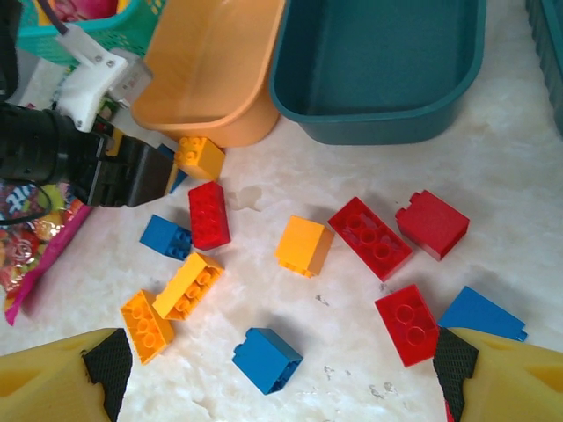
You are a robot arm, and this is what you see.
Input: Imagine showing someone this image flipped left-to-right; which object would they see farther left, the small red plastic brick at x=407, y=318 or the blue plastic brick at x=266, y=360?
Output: the small red plastic brick
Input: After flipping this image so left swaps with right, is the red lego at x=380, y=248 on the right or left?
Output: left
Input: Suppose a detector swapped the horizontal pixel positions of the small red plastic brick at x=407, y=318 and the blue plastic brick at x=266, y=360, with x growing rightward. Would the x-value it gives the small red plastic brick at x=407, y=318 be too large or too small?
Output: too small
